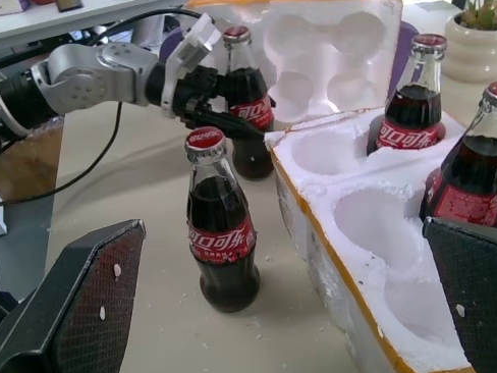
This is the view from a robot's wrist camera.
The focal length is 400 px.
In this photo, the way the potted plant must go, left or right, to reach the cola bottle is left.
Distance to the camera of the potted plant, compared with the cola bottle: farther.
Vertical direction of the cola bottle from the potted plant in the frame: down
